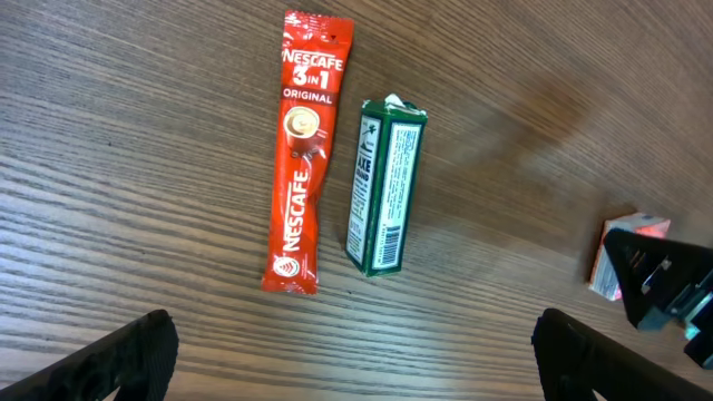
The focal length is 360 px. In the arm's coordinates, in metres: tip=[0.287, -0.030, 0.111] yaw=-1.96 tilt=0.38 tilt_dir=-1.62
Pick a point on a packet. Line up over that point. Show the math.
Packet: pixel (318, 33)
Where the gripper would land: (281, 195)
Offset right in the picture ≈ 0.022 m
Offset up in the picture ≈ 0.083 m
Picture right, in the arm's axes = (cos(yaw), sin(yaw)) = (cos(-1.96), sin(-1.96)) = (-0.379, -0.925)
Picture up, in the arm's axes = (-sin(yaw), cos(yaw)) = (0.925, -0.379)
Move = offset right · picture right + offset up · picture up = 0.022 · (-0.379, -0.925) + 0.083 · (0.925, -0.379) = (0.068, -0.052) m
Goal = tip + move = (0.287, -0.030) + (0.068, -0.052) = (0.355, -0.082) m
Length of the move = √(0.068² + (-0.052)²) = 0.086 m
Already lined up (within 0.02 m)? 0.086 ≥ 0.02, so no
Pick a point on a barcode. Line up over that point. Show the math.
Barcode: pixel (390, 250)
Where the gripper would land: (281, 195)
Offset right in the picture ≈ 0.058 m
Offset up in the picture ≈ -0.033 m
Picture right, in the arm's axes = (cos(yaw), sin(yaw)) = (cos(-1.96), sin(-1.96)) = (-0.379, -0.925)
Picture up, in the arm's axes = (-sin(yaw), cos(yaw)) = (0.925, -0.379)
Move = offset right · picture right + offset up · picture up = 0.058 · (-0.379, -0.925) + (-0.033) · (0.925, -0.379) = (-0.053, -0.041) m
Goal = tip + move = (0.287, -0.030) + (-0.053, -0.041) = (0.234, -0.071) m
Length of the move = √((-0.053)² + (-0.041)²) = 0.067 m
Already lined up (within 0.02 m)? 0.067 ≥ 0.02, so no
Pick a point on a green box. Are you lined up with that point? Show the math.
Green box: pixel (392, 126)
Where the gripper would land: (281, 195)
Offset right in the picture ≈ 0.054 m
Offset up in the picture ≈ 0.039 m
Picture right, in the arm's axes = (cos(yaw), sin(yaw)) = (cos(-1.96), sin(-1.96)) = (-0.379, -0.925)
Picture up, in the arm's axes = (-sin(yaw), cos(yaw)) = (0.925, -0.379)
Move = offset right · picture right + offset up · picture up = 0.054 · (-0.379, -0.925) + 0.039 · (0.925, -0.379) = (0.016, -0.065) m
Goal = tip + move = (0.287, -0.030) + (0.016, -0.065) = (0.303, -0.095) m
Length of the move = √(0.016² + (-0.065)²) = 0.067 m
Lined up (within 0.02 m)? 0.067 ≥ 0.02, so no
